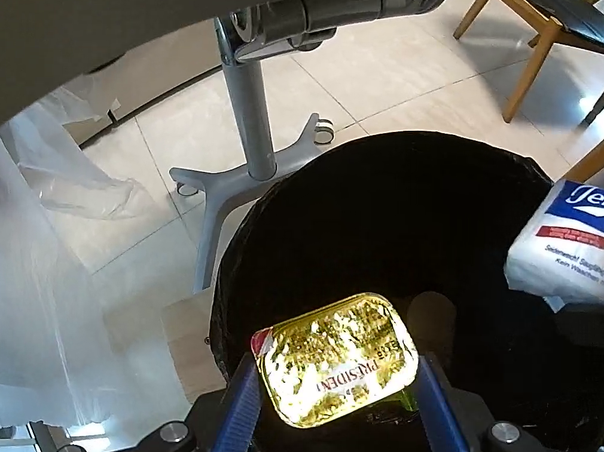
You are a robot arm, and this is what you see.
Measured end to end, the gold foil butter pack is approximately 49 millimeters.
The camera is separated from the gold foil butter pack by 112 millimeters.
